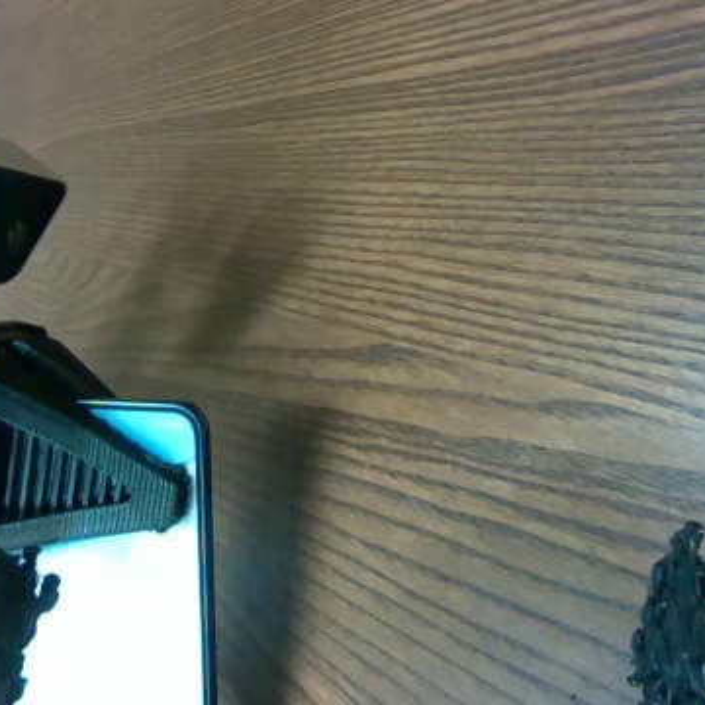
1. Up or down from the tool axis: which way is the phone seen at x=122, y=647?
Move down.
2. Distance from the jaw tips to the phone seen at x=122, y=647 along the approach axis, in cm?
It's 7.5 centimeters.
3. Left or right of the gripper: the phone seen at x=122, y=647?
Should be left.
